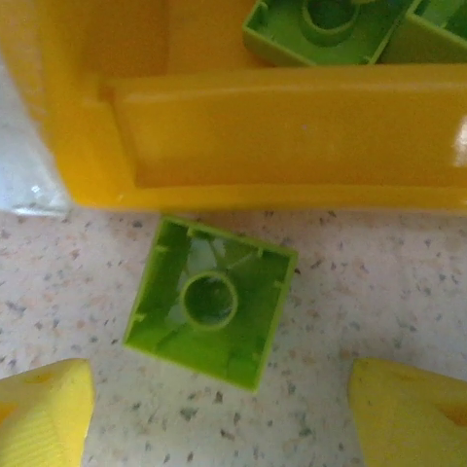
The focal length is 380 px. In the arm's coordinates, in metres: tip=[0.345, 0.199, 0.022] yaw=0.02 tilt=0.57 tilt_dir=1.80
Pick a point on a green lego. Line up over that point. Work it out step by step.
Green lego: pixel (211, 303)
Spot straight below the gripper: (220, 378)
Offset right in the image ≈ -0.003 m
Offset up in the image ≈ 0.018 m
Image right, in the arm's axes = (cos(yaw), sin(yaw)) = (cos(0.02), sin(0.02)) = (1.000, 0.020)
Image up, in the arm's axes = (-sin(yaw), cos(yaw)) = (-0.020, 1.000)
Move = offset right × image right + offset up × image up = -0.003 × (1.000, 0.020) + 0.018 × (-0.020, 1.000) = (-0.003, 0.018) m
New position = tip + move = (0.345, 0.199) + (-0.003, 0.018) = (0.342, 0.217) m
Length of the move = √((-0.003)² + 0.018²) = 0.018 m
Lined up before moving (within 0.02 m)? 0.018 < 0.02, so yes
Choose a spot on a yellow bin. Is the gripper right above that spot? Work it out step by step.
Yellow bin: pixel (291, 127)
Spot straight below the gripper: (220, 378)
Offset right in the image ≈ 0.017 m
Offset up in the image ≈ 0.050 m
Image right, in the arm's axes = (cos(yaw), sin(yaw)) = (cos(0.02), sin(0.02)) = (1.000, 0.020)
Image up, in the arm's axes = (-sin(yaw), cos(yaw)) = (-0.020, 1.000)
Move = offset right × image right + offset up × image up = 0.017 × (1.000, 0.020) + 0.050 × (-0.020, 1.000) = (0.016, 0.050) m
New position = tip + move = (0.345, 0.199) + (0.016, 0.050) = (0.361, 0.249) m
Length of the move = √(0.016² + 0.050²) = 0.052 m
Lined up (within 0.02 m)? 0.052 ≥ 0.02, so no
